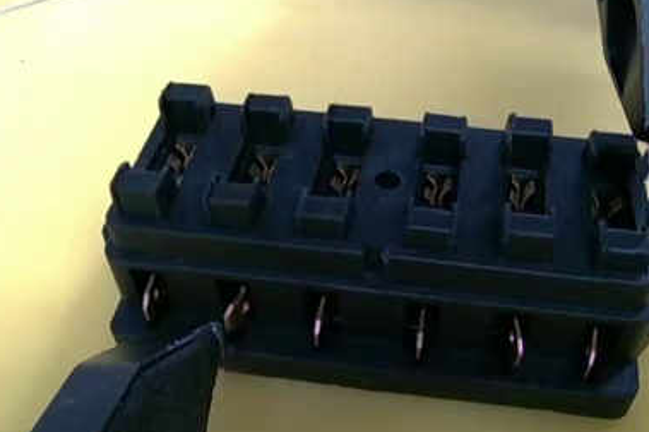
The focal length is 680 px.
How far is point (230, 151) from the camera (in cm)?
12.4
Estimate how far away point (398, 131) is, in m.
0.129
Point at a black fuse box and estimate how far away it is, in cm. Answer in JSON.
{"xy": [435, 258], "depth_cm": 10.8}
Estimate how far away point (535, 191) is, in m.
0.120
